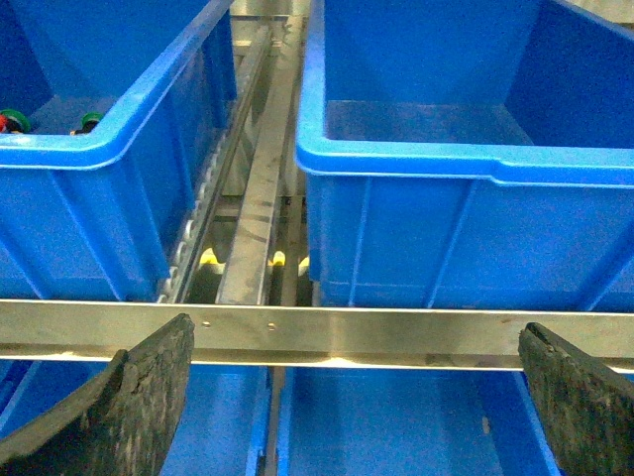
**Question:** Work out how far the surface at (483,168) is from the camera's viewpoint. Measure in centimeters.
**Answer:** Close to 22.1 centimeters.

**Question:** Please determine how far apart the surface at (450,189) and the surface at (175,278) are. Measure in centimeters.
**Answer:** Roughly 24.6 centimeters in a straight line.

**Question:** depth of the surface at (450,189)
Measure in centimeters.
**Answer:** Around 24.5 centimeters.

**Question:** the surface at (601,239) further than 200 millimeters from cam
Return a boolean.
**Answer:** True

